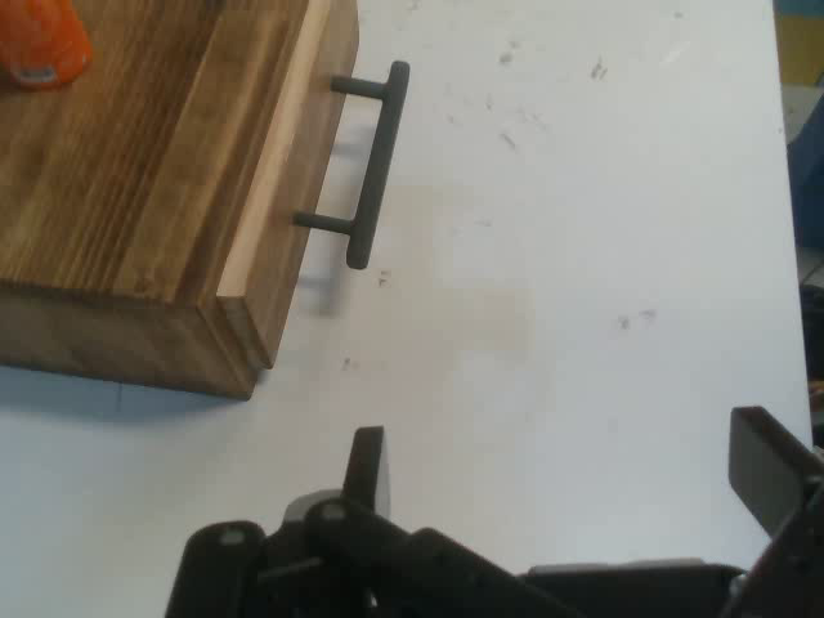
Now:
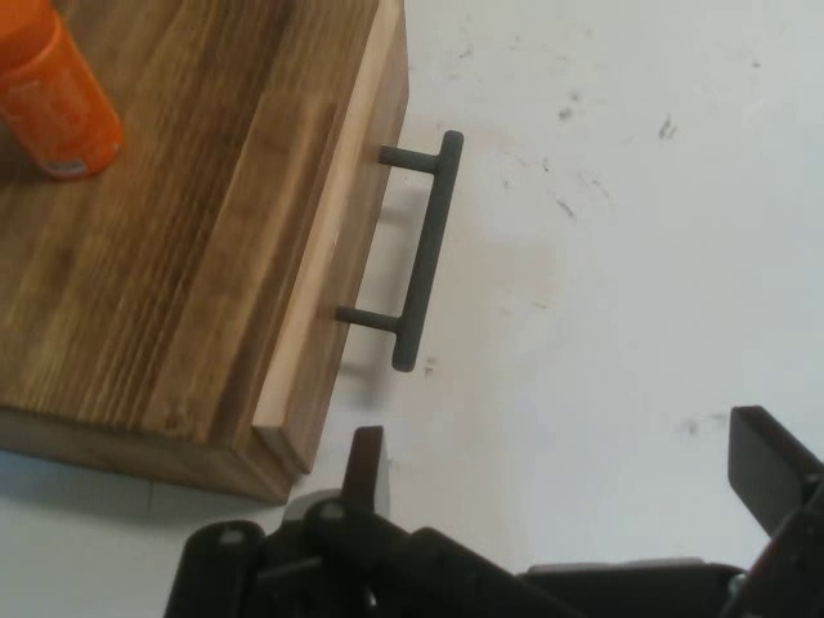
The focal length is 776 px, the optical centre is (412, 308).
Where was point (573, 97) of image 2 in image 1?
[512, 44]
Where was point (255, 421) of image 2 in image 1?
[219, 293]
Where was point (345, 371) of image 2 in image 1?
[304, 283]
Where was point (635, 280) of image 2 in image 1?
[571, 198]
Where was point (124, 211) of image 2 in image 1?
[92, 114]
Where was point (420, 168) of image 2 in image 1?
[370, 94]
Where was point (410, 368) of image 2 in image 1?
[363, 264]
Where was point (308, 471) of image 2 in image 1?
[270, 365]
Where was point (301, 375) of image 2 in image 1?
[261, 259]
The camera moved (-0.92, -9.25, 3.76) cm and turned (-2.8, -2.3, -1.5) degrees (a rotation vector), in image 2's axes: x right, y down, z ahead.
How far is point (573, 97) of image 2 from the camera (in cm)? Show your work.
Match in image 1: (512, 44)
Lens distortion: small
Without the rotation = (512, 44) rotated by (2.8, 2.3, 1.5) degrees = (554, 2)
Disparity in y = 2 − 97 = -95 px
Pixels from centre = 2 − 308 = -306 px
Depth = (focal length × move down − pixels from centre × move ahead) / disparity = (776 × (-9.25) − (-306) × 3.76) / (-95) = (-7178 − (-1150.56)) / (-95) = -6027.44 / (-95) = 63.4 cm
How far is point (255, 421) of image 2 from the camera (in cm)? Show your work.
Match in image 1: (219, 293)
Lens distortion: small
Without the rotation = (219, 293) rotated by (2.8, 2.3, 1.5) degrees = (252, 251)
Disparity in y = 251 − 421 = -170 px
Pixels from centre = 251 − 308 = -57 px
Depth = (focal length × move down − pixels from centre × move ahead) / disparity = (776 × (-9.25) − (-57) × 3.76) / (-170) = (-7178 − (-214.32)) / (-170) = -6963.68 / (-170) = 41.0 cm
